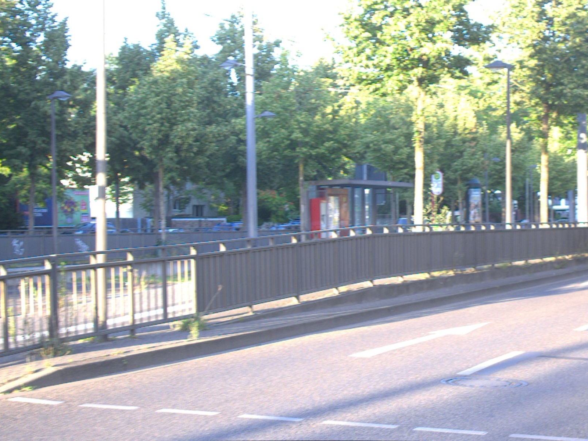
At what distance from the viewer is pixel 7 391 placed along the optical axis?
35.2 feet

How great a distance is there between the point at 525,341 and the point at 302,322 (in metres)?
2.86

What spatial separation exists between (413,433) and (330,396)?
1.80m

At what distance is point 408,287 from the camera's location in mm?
20645

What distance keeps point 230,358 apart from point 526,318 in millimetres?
7001

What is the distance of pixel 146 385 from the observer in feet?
37.5

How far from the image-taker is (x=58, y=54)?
169ft

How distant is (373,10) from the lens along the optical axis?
76.7ft

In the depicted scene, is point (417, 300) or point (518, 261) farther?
point (518, 261)

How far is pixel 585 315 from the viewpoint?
65.1ft

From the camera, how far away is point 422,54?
24240 millimetres

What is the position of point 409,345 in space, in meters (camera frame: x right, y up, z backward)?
(1.36, -1.46, -14.88)

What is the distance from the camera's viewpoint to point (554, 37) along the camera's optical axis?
32.7 m

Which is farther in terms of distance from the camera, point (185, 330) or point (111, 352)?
point (185, 330)

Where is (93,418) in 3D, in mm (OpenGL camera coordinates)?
(-1523, -1499, -9602)

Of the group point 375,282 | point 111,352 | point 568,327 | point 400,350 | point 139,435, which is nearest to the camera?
point 139,435

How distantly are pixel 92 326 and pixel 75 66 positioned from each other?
124ft

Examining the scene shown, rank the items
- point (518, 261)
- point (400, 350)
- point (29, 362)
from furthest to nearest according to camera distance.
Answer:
point (518, 261) > point (400, 350) > point (29, 362)

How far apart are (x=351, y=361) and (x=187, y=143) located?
78.0 feet

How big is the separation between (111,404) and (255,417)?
129cm

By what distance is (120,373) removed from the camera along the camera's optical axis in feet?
38.9

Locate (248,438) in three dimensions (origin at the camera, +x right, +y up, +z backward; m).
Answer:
(-0.32, -1.51, -8.76)

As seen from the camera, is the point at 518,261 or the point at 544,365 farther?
the point at 518,261
